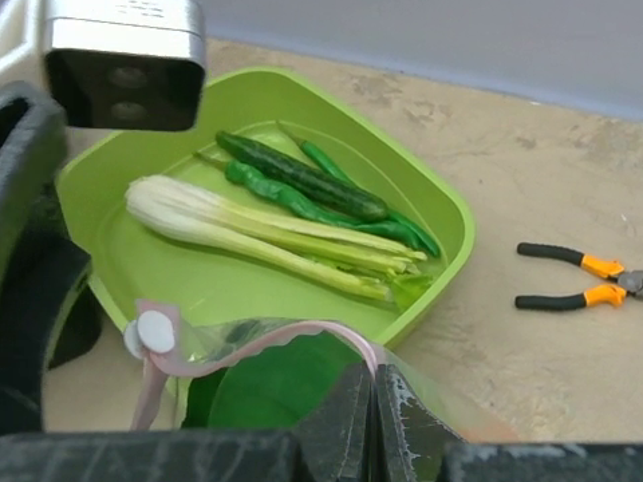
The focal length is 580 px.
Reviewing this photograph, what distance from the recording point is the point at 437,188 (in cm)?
50.3

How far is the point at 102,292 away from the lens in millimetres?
485

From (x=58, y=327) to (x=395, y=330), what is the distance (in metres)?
0.27

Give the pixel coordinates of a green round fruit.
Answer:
[273,391]

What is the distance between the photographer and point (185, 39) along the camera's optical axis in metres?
0.17

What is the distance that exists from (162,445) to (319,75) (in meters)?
0.74

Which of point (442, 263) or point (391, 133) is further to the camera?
point (391, 133)

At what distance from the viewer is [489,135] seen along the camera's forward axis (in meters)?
0.64

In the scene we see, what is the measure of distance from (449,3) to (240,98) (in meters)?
0.26

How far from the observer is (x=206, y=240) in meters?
0.57

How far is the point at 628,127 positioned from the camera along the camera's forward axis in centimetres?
61.2

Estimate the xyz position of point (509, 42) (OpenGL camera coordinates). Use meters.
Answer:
(0.215, 0.228, -0.641)

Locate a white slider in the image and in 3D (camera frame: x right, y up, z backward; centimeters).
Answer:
[156,335], at (-5.5, -3.2, -20.3)

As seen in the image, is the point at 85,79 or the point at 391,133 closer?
the point at 85,79

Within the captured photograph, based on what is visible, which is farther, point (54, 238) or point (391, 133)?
point (391, 133)

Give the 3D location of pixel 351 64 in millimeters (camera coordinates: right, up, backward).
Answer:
(40, 228, -747)

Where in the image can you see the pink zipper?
(261, 340)

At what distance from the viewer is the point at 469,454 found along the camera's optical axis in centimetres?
3.3

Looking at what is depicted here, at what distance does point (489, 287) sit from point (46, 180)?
1.464ft

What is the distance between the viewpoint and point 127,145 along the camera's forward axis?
1.991ft
